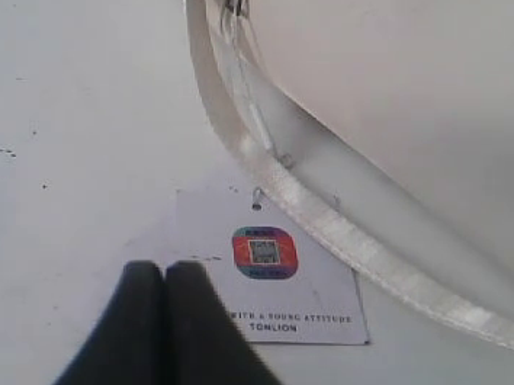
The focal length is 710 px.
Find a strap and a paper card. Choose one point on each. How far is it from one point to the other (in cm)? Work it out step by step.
Strap: pixel (386, 256), depth ≈ 28.2 cm
Paper card: pixel (272, 279), depth ≈ 27.9 cm
Difference across the image ≈ 4.6 cm
Depth difference = 28.2 − 27.9 = 0.3 cm
Total distance = √(difference across the image² + depth difference²) = √(4.6² + 0.3²) = 4.6 cm
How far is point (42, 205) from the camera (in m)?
0.307
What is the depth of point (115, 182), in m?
0.316
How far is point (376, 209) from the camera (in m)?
0.304
